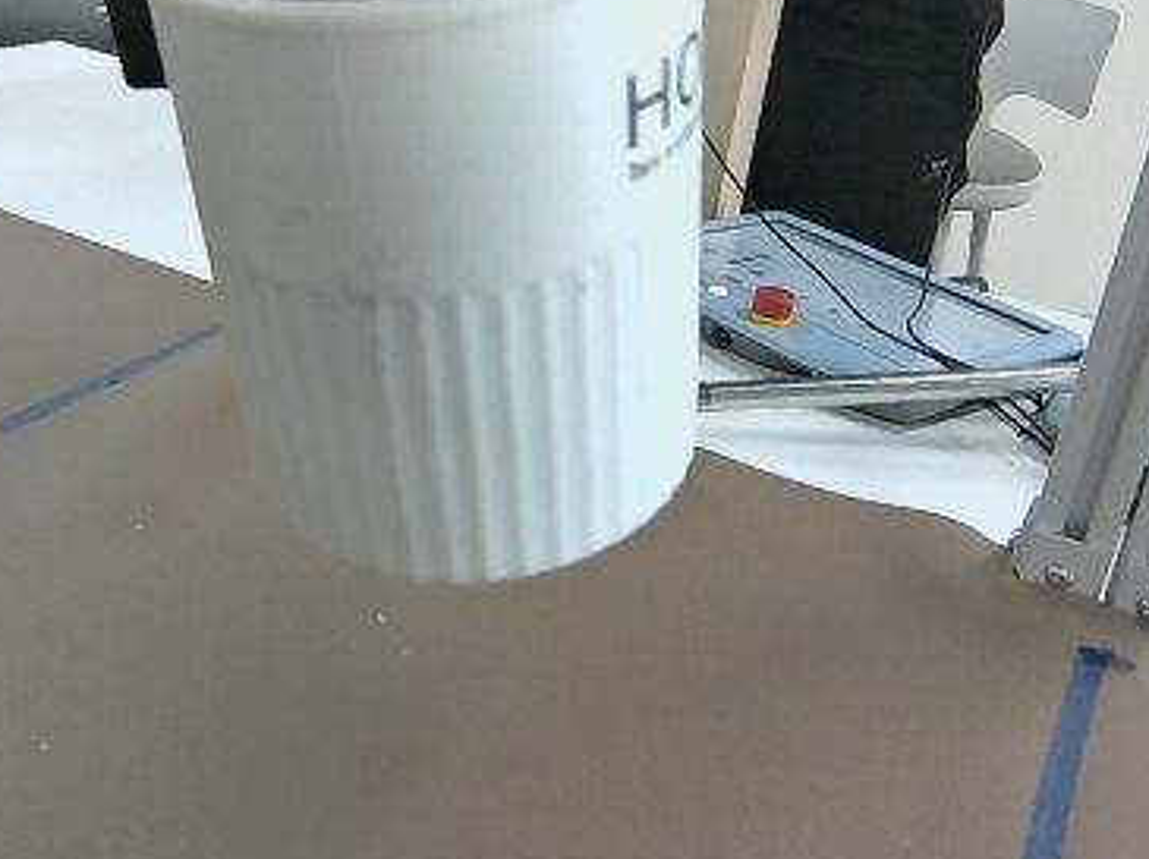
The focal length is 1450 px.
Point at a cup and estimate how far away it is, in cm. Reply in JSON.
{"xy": [445, 121], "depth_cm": 23.2}
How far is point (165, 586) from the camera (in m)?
0.494
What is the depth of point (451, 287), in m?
0.245
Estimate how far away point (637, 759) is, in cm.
43.8
